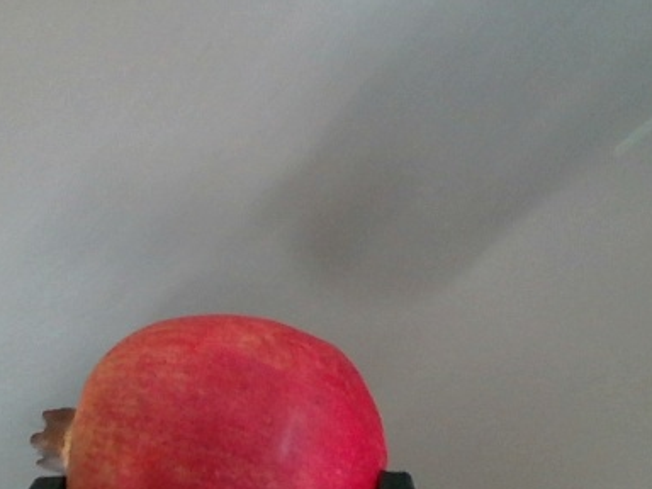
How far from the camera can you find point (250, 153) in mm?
261

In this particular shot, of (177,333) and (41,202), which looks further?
(41,202)

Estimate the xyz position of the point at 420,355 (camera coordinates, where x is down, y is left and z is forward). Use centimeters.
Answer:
(4.8, -4.0, 28.5)

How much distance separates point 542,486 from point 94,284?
0.716 feet

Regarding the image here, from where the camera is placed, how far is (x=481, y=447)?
29.7 centimetres

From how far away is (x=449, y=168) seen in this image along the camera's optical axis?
26.5cm

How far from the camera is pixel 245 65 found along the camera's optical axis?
252 millimetres

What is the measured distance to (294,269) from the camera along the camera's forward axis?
0.27m

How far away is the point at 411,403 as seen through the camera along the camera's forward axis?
0.29 metres

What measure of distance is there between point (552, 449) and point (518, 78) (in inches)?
6.33

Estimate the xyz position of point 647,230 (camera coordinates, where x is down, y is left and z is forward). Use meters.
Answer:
(-0.006, -0.128, 0.274)

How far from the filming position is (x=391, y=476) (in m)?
0.15

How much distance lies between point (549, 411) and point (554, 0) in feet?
0.55

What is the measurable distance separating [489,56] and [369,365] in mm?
134

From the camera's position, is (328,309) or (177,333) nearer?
(177,333)

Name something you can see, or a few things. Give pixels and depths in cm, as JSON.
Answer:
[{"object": "red pomegranate", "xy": [224, 469], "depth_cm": 12.2}]

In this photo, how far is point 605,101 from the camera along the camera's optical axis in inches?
10.26
